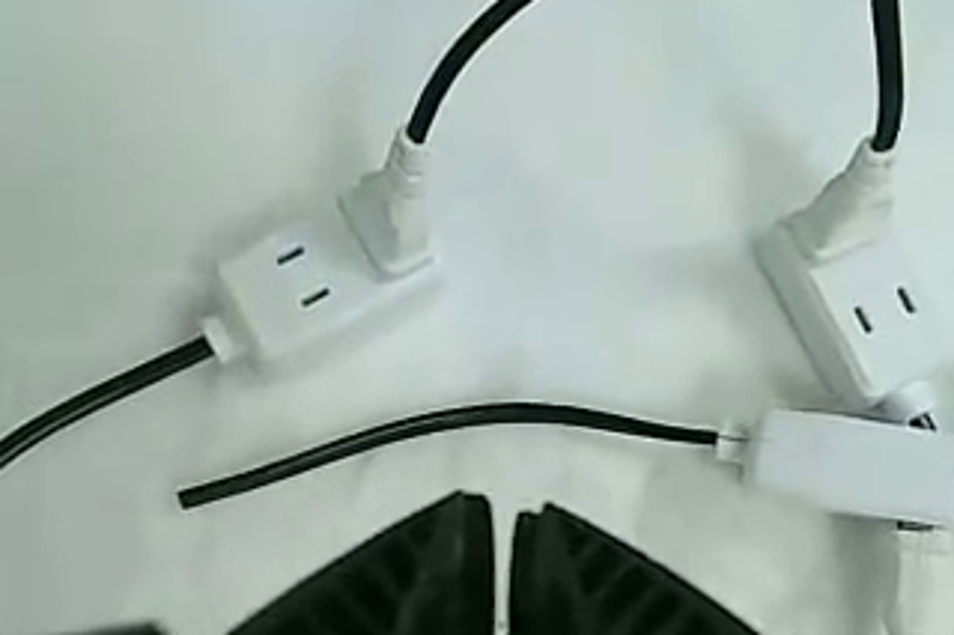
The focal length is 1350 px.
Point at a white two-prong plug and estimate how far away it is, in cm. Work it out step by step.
Pixel: (341, 266)
Edge pixels: (219, 357), (425, 205)
Size in the image = sqrt((425 - 219)**2 + (357 - 205)**2) = 256 px
Physical size ~ 6.5 cm
Distance from the camera = focal length * physical size / size in the image = 1350 * 6.5 / 256 = 34.3 cm
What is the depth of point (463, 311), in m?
0.35
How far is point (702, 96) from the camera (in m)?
0.37
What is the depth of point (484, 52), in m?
0.37
